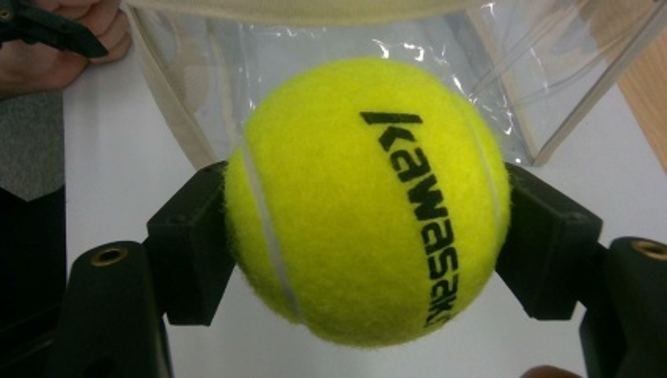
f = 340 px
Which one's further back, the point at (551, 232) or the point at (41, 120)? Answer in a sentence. Comparing the point at (41, 120) and the point at (551, 232), the more distant object is the point at (41, 120).
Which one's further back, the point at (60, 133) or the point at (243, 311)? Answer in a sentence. Comparing the point at (243, 311) and the point at (60, 133), the more distant object is the point at (60, 133).
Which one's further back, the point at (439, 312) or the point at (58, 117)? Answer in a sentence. Comparing the point at (58, 117) and the point at (439, 312), the more distant object is the point at (58, 117).
